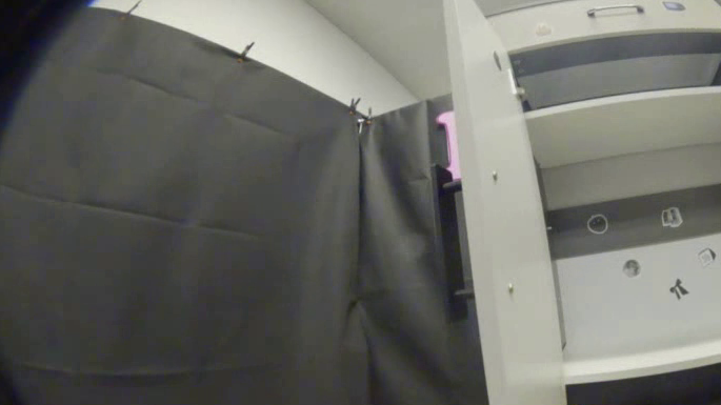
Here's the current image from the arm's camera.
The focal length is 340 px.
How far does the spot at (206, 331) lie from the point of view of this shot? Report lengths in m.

0.641 metres

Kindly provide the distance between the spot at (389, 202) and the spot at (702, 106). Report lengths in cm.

80.5 centimetres

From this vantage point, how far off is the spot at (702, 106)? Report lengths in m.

0.314 metres

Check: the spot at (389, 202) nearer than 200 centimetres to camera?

yes

